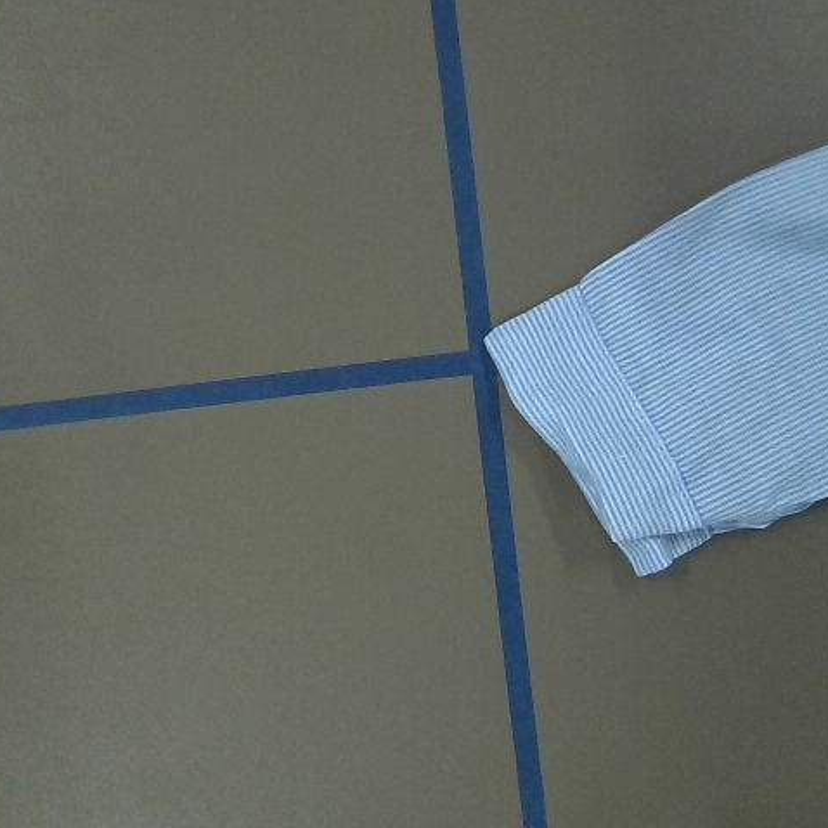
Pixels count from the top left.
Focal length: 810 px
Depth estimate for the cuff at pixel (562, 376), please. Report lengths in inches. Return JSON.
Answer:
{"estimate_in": 12.6}
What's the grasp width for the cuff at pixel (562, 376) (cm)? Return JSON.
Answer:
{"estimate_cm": 3.8}
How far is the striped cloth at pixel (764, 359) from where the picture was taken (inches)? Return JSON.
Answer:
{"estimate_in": 12.6}
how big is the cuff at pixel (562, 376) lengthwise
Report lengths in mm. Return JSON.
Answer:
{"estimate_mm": 114}
